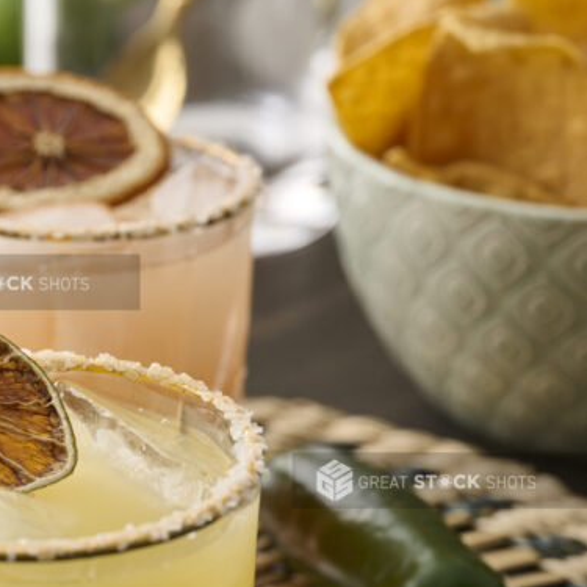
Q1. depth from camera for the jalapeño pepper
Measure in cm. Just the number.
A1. 66.3

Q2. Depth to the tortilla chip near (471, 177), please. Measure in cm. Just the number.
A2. 72.5

